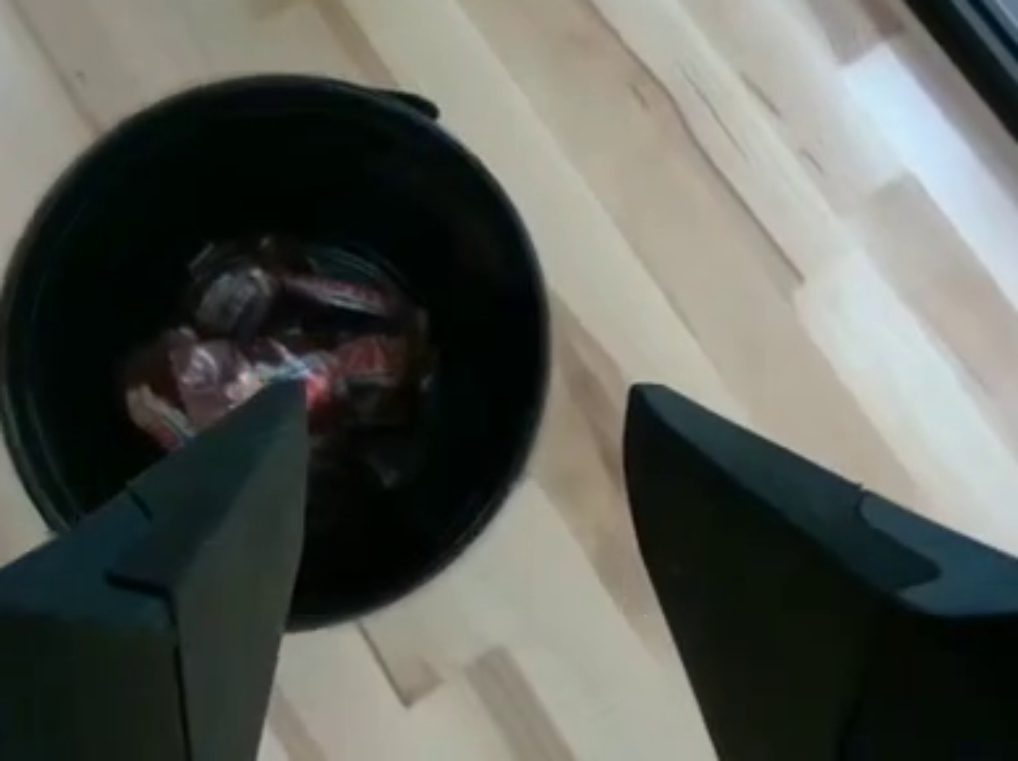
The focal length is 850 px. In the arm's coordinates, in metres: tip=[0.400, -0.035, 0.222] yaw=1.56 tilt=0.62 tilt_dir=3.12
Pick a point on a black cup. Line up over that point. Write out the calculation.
Black cup: pixel (64, 262)
Spot straight below the gripper: (435, 474)
Error right in the image: about -0.107 m
Error up in the image: about 0.056 m
Image right, in the arm's axes = (cos(yaw), sin(yaw)) = (cos(1.56), sin(1.56)) = (0.011, 1.000)
Image up, in the arm's axes = (-sin(yaw), cos(yaw)) = (-1.000, 0.011)
Move = error right * image right + error up * image up = -0.107 * (0.011, 1.000) + 0.056 * (-1.000, 0.011) = (-0.057, -0.106) m
Target = tip + move = (0.400, -0.035) + (-0.057, -0.106) = (0.343, -0.141) m
Length of the move = sqrt((-0.057)^2 + (-0.106)^2) = 0.120 m
Already lined up (within 0.02 m)? 0.120 >= 0.02, so no
